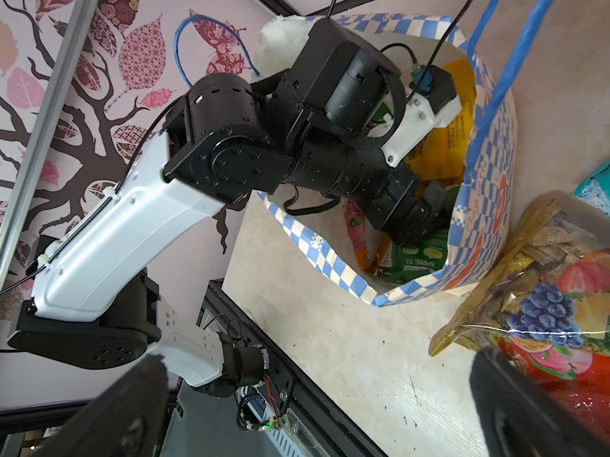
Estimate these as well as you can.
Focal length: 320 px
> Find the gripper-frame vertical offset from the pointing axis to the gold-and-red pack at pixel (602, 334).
11.6 cm down
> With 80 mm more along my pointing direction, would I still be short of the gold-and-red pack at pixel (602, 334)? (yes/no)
yes
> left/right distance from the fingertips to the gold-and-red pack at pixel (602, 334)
21.9 cm right
